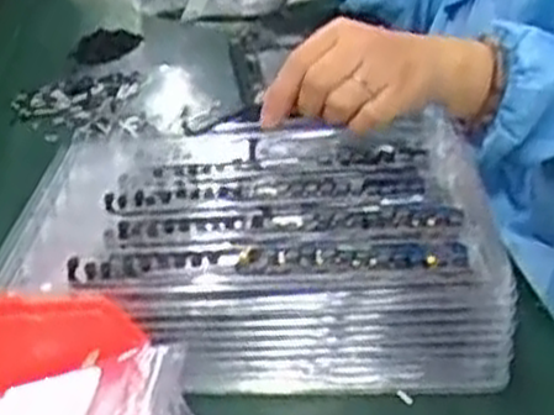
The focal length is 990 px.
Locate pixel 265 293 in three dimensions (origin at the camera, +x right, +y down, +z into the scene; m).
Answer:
(-0.006, 0.044, 0.503)

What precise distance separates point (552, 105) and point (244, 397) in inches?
10.19

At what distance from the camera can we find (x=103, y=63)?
0.947m

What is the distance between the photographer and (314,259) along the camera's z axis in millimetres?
519

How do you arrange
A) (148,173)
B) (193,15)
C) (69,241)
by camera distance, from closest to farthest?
(69,241)
(148,173)
(193,15)

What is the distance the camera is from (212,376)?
0.509 meters

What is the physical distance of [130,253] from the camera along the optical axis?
0.538 m

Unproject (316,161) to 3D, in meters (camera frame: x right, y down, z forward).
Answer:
(0.024, -0.028, 0.610)

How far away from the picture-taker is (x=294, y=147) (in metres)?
0.622

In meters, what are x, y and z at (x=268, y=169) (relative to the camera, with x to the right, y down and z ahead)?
(-0.005, -0.023, 0.610)

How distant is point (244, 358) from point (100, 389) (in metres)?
0.082

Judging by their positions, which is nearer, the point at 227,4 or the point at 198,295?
the point at 198,295

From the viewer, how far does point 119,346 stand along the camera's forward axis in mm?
483

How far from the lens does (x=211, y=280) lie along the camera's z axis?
51.0cm

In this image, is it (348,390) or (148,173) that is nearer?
(348,390)

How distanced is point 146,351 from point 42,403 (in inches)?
2.11

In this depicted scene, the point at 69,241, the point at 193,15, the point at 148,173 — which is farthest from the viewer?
the point at 193,15

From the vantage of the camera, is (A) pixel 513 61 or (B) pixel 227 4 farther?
(B) pixel 227 4

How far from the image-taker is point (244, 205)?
0.575 m

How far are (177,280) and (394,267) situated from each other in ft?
0.369

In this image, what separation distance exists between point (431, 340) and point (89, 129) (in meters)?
0.405

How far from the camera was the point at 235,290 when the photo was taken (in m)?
0.505

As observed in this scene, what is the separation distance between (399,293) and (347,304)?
0.088 feet
